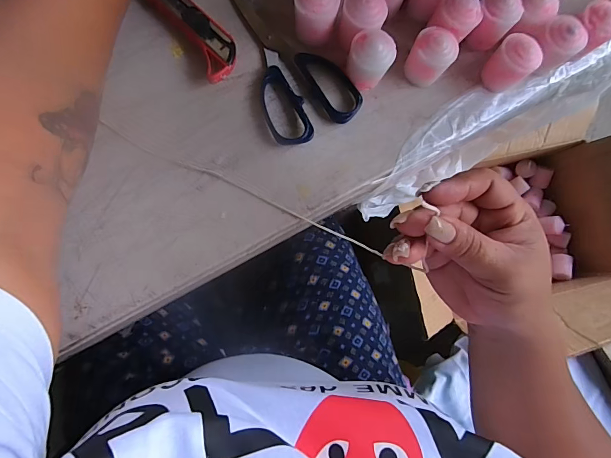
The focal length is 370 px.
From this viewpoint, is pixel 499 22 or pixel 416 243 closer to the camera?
pixel 416 243

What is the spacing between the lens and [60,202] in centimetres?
22.5

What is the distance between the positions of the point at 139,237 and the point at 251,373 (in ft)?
0.548

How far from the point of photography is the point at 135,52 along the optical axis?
332 mm

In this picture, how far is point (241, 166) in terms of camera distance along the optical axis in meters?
0.322

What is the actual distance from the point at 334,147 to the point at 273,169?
2.32 inches

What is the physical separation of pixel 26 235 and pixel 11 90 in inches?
3.08

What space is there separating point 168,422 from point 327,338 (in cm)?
25.5

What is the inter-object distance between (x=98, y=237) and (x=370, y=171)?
23.9 cm

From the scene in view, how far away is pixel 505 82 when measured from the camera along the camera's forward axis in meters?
0.338

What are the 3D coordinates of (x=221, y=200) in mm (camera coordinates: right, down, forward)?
(-72, -24, 319)

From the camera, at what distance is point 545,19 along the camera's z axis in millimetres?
330

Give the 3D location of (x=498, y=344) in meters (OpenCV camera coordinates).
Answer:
(0.132, 0.079, 0.254)

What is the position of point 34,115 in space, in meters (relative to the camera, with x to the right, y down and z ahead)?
(-0.151, -0.063, 0.207)

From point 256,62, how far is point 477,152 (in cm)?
36.1

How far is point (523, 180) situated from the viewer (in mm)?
785

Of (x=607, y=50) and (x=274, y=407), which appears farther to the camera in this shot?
(x=607, y=50)

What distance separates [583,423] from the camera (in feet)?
0.946

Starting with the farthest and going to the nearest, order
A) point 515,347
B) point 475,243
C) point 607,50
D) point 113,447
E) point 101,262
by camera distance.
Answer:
point 607,50 > point 101,262 > point 515,347 > point 475,243 > point 113,447

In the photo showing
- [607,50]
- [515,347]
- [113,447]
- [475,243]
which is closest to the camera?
[113,447]

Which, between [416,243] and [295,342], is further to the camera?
[295,342]

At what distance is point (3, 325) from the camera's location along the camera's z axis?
0.163 m

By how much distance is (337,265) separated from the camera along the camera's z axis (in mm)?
479
